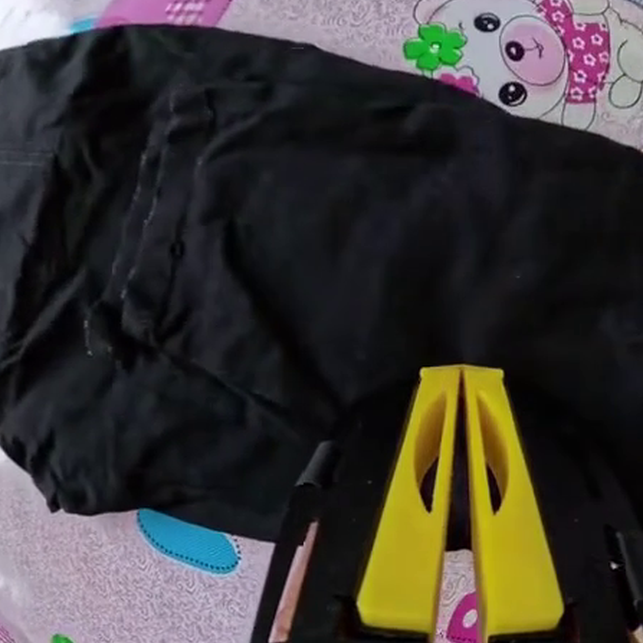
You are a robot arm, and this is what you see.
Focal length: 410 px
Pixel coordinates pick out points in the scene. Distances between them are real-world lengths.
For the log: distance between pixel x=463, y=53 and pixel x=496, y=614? 8.4 in
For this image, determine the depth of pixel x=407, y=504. 3.0 in
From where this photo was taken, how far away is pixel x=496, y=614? 2.0 in
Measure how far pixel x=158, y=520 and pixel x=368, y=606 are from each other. 7.1 in
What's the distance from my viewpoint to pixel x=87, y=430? 7.5 in
